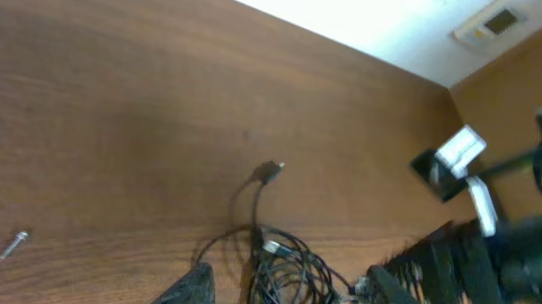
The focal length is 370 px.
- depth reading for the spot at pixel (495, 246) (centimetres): 24
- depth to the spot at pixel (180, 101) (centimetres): 44
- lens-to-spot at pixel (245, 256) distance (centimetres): 40
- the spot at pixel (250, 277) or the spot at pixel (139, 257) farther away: spot at pixel (250, 277)
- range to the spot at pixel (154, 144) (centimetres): 40
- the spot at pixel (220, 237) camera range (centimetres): 39
